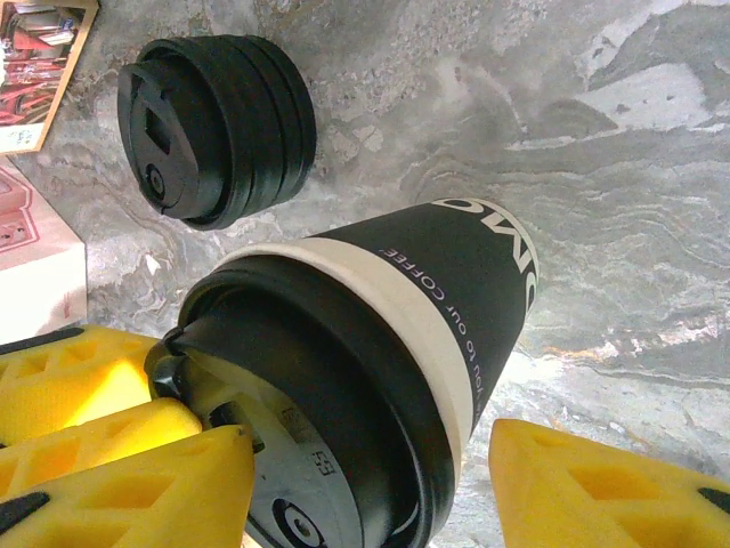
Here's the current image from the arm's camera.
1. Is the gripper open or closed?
The gripper is open, with its fingers spread apart.
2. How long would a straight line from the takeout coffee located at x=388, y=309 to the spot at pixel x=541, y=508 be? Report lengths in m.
The spot at pixel x=541, y=508 lies at a distance from the takeout coffee located at x=388, y=309 of about 0.047 metres.
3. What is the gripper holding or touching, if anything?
The lidded paper cup is between the yellow fingers, but it isn't clear whether they are touching it.
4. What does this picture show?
A black and cream paper cup with a black lid lies on a grey marbled surface between yellow gripper fingers, with a stack of black lids nearby and parts of printed items at the left edge.
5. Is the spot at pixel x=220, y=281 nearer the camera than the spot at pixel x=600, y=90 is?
yep
